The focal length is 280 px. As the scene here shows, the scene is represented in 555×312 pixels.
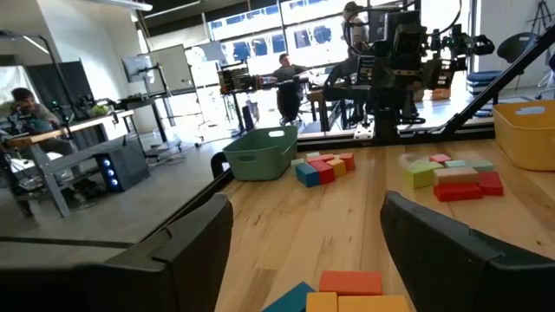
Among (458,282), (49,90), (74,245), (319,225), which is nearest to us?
(458,282)

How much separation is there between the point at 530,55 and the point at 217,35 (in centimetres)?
395.9

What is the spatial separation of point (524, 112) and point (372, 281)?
0.58m

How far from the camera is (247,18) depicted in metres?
3.79

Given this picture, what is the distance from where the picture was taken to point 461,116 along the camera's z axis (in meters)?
0.65

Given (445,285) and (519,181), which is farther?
(519,181)

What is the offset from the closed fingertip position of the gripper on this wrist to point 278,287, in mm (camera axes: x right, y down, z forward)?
(-11, 133, 221)

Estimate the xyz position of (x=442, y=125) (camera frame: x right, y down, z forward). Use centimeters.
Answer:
(40.1, -8.2, 68.7)

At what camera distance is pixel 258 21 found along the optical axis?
3.76 metres

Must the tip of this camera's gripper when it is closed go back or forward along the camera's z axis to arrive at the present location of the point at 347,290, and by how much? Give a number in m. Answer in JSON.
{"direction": "forward", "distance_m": 0.166}

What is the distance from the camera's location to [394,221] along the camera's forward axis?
9.5 centimetres

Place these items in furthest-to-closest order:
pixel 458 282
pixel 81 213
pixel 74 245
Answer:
pixel 81 213
pixel 74 245
pixel 458 282

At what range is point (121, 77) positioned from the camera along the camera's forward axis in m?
4.35

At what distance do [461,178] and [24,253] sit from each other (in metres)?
2.99

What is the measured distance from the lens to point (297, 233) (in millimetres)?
427

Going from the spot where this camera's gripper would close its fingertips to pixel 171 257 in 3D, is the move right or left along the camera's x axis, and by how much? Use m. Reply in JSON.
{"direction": "left", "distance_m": 0.034}

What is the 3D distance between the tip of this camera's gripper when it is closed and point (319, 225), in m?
0.34

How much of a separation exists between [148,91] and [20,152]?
145.7cm

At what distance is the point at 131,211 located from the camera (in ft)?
8.40

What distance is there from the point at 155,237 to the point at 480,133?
746mm

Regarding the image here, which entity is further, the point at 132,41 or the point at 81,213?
the point at 132,41

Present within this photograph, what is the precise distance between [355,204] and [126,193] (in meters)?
3.10

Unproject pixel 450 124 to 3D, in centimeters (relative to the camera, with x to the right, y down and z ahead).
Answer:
(40.3, -8.1, 65.8)

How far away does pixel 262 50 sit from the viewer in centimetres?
377.6

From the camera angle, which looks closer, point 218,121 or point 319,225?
point 319,225

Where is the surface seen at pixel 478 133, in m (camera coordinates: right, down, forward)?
(0.451, -0.056, 0.632)

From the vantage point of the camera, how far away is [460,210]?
1.305 feet
